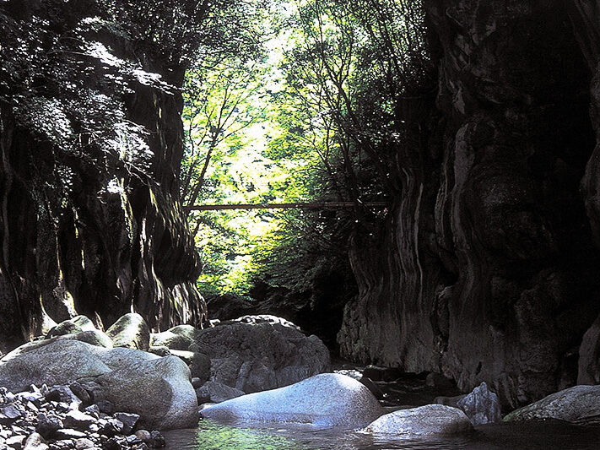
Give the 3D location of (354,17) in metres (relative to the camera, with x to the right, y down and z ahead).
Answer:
(1.56, -6.00, 18.77)

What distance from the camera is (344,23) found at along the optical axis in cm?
1976

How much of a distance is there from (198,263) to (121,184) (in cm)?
903

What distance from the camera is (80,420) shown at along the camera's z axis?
222 inches

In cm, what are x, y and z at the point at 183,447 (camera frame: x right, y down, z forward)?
(-106, 203, 591)

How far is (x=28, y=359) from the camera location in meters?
6.88

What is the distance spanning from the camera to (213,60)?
20.2 m

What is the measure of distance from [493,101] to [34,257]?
912cm

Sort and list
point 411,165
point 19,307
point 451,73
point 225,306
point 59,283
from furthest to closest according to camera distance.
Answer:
point 225,306 → point 411,165 → point 451,73 → point 59,283 → point 19,307

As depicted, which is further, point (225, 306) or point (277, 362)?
point (225, 306)

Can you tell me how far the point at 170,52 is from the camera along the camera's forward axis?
1683cm

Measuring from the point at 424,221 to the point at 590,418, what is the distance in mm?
9407

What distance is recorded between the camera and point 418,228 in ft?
54.3

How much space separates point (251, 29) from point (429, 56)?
515cm

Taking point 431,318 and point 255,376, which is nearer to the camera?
point 255,376

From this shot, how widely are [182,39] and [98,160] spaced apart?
242 inches

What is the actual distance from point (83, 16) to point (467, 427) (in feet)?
31.3

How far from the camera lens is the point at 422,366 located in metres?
16.0

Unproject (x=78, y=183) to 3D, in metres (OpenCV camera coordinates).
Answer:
(-4.07, -0.76, 11.89)

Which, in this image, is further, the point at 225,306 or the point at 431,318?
the point at 225,306

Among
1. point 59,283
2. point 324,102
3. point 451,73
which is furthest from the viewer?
point 324,102

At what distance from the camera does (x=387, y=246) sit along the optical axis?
62.0 feet

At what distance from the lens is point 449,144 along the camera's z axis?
15.0 metres
